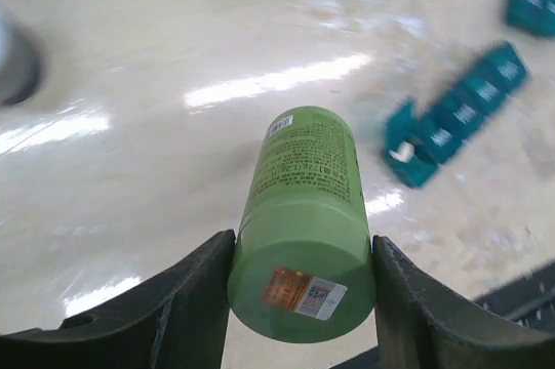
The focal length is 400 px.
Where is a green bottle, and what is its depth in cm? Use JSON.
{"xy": [305, 181], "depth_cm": 13.9}
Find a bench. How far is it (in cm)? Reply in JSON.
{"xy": [145, 59], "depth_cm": 25.6}
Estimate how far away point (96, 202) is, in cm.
25.0
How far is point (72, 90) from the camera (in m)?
0.24
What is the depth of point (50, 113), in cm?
24.0
